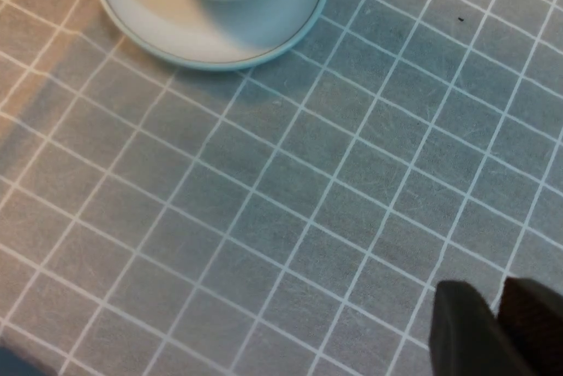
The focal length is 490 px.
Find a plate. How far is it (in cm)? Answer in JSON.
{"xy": [210, 46], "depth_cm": 37.8}
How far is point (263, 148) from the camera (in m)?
0.377
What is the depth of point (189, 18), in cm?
38.3
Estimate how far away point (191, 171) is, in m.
0.366
